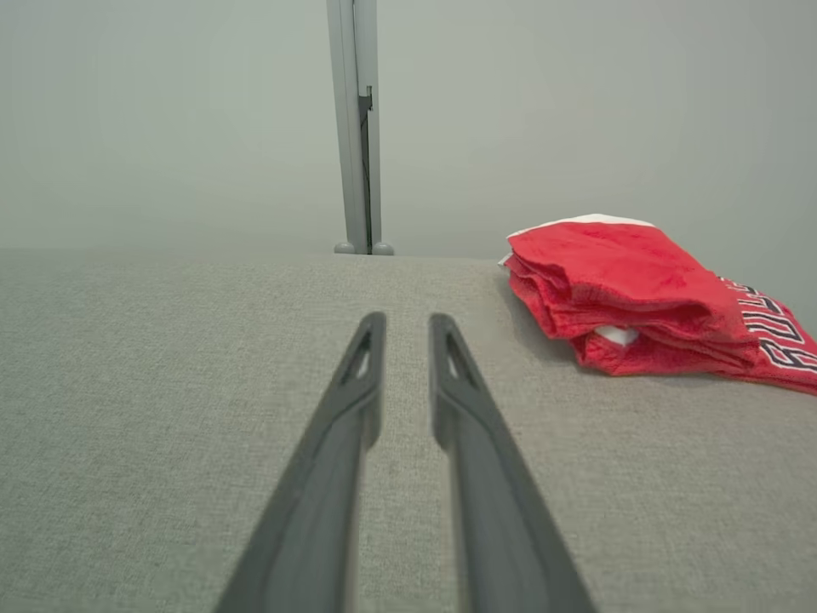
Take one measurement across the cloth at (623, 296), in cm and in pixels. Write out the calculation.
Actual span ≈ 24.3 cm
Opposite edges: (510, 284), (793, 314)
Span in the image = sqrt((793 - 510)^2 + (314 - 284)^2) = 285 px
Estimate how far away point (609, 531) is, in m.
0.203
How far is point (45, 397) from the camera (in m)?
0.268
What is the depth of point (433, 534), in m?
0.201
